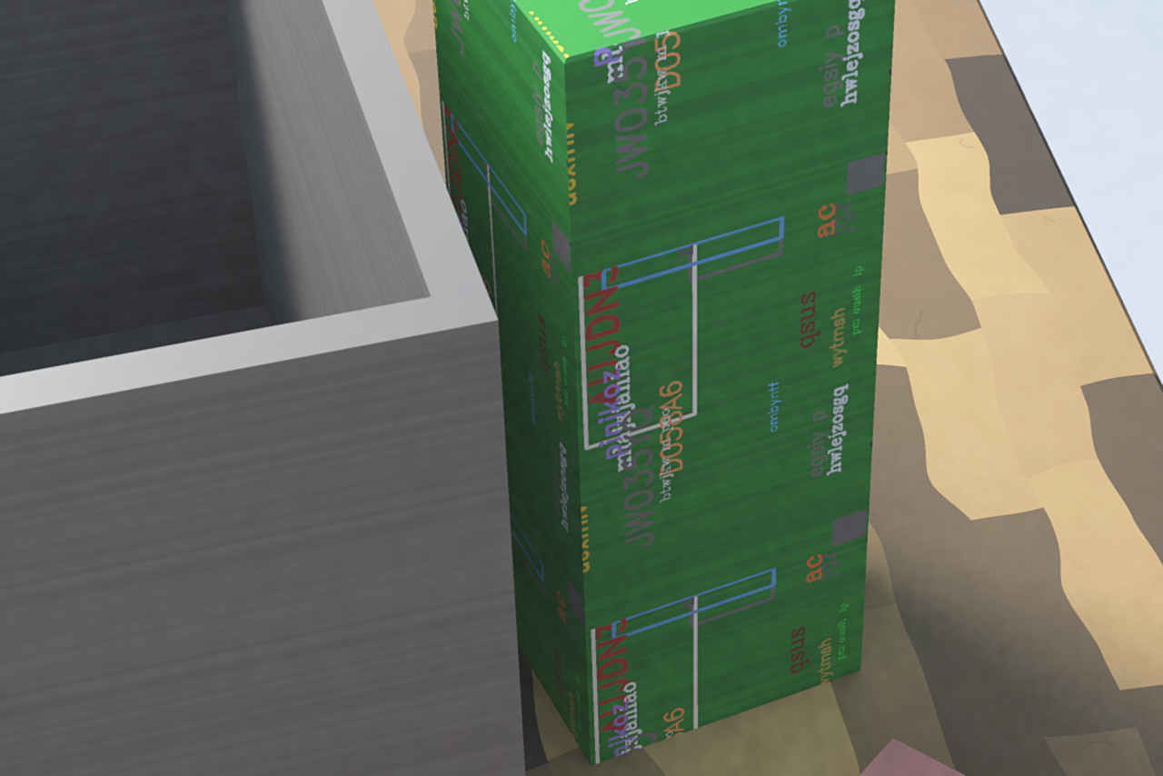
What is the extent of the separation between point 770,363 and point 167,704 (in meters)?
0.181

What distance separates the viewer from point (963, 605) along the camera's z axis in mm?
724

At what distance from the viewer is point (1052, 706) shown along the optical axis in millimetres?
696

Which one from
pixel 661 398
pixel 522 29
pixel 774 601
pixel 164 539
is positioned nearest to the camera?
pixel 164 539

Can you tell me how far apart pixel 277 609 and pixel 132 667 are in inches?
1.07

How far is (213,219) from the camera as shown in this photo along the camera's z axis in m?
0.797

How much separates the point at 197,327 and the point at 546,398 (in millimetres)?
211

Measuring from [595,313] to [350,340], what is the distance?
0.456 ft

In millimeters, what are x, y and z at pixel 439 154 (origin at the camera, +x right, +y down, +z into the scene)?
(-44, -73, 881)

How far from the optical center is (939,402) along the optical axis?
2.573ft

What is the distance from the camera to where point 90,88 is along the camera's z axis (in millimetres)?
760

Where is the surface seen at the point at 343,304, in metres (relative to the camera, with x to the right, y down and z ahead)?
(-0.051, -0.018, 0.609)

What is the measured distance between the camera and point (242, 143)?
78.4 cm

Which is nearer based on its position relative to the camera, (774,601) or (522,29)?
(522,29)

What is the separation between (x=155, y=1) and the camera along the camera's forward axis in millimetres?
749

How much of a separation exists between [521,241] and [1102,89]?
1695 millimetres

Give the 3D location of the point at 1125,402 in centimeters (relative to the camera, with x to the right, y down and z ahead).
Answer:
(15.0, 0.4, 78.2)

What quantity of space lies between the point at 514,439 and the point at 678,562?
4.8 centimetres

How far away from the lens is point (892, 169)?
0.868 m

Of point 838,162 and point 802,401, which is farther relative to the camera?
point 802,401

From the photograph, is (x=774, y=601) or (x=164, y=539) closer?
(x=164, y=539)

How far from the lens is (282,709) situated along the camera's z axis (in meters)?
0.510

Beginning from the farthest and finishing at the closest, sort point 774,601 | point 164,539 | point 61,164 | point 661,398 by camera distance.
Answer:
point 61,164
point 774,601
point 661,398
point 164,539
